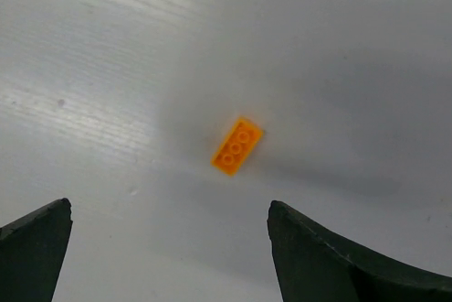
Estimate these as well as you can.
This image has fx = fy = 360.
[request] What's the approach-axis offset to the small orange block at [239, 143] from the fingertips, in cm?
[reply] 6.0 cm
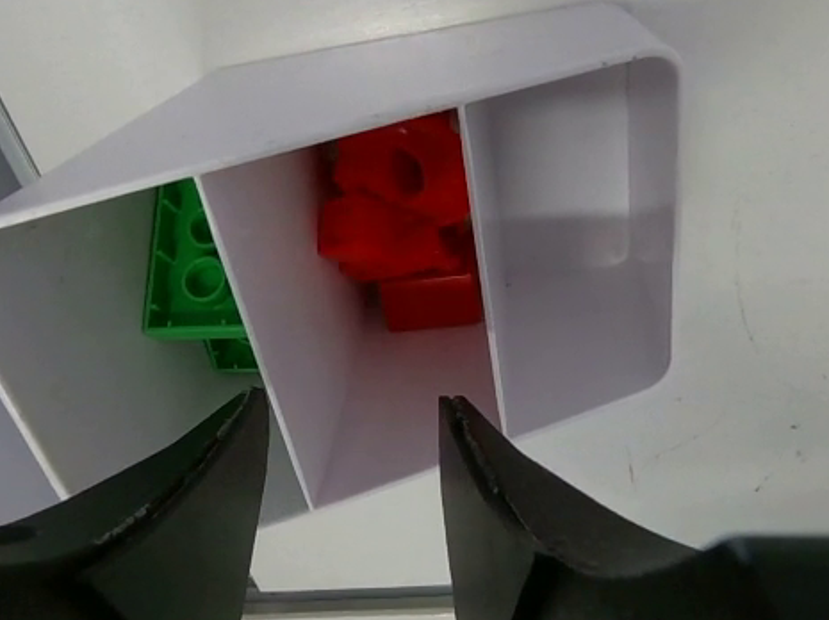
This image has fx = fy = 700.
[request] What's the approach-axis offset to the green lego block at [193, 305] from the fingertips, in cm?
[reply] 4.8 cm
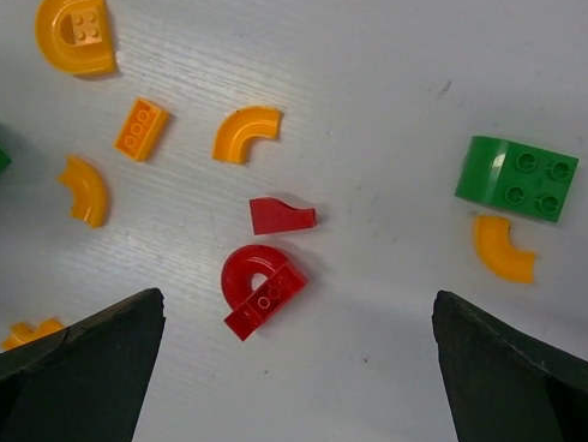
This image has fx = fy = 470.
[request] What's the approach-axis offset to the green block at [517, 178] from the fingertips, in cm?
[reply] 8.4 cm
